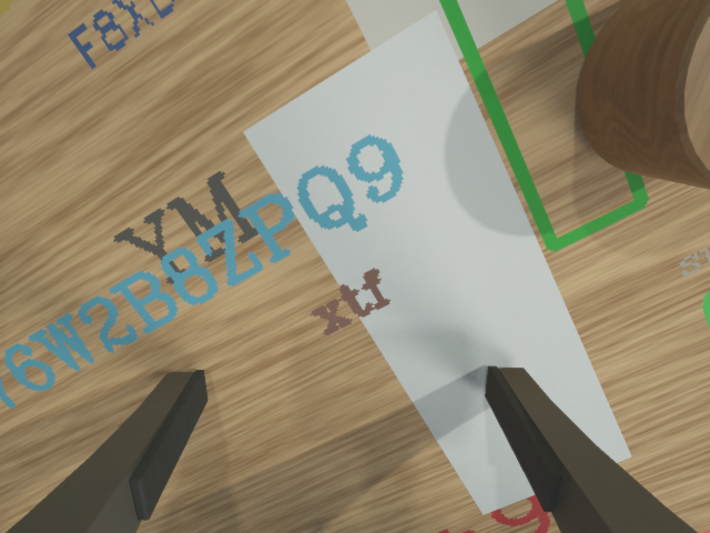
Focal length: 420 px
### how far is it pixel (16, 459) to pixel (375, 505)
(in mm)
106 millimeters

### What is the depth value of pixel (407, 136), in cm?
9.0 centimeters

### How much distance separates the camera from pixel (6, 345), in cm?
10.8 centimeters

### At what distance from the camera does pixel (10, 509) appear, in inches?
5.0 inches

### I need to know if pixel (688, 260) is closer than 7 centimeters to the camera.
No

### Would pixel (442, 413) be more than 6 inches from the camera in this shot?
No

